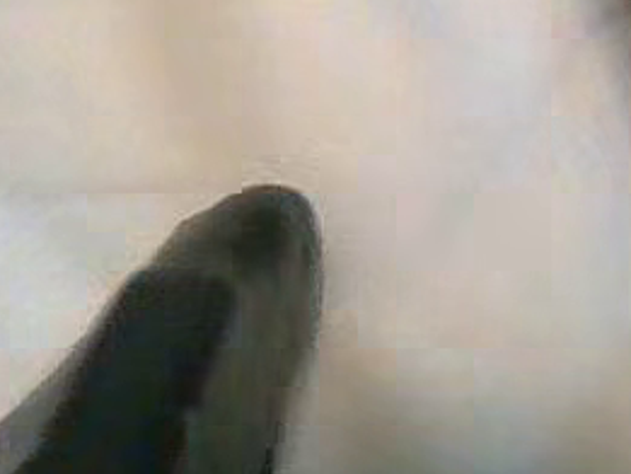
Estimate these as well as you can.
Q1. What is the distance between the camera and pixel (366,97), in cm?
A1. Pixel (366,97) sits about 12.4 centimeters away.

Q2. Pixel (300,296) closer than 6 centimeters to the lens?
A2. Nope

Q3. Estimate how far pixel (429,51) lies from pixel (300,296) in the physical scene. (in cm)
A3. Straight line: 4.7 centimeters.

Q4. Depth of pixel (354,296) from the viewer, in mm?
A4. Around 112 millimeters.

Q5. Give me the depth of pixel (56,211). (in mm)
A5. Pixel (56,211) sits about 125 millimeters away.

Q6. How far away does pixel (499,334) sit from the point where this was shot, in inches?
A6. Roughly 4.2 inches.

